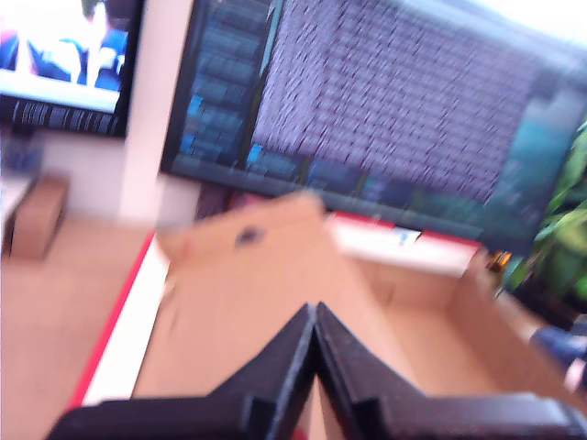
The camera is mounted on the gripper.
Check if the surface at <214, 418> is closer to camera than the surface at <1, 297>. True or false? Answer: True
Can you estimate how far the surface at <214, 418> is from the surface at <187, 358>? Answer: 11.8 in
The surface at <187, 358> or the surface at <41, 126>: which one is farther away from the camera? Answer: The surface at <41, 126>
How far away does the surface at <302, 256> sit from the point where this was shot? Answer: 17.1 in
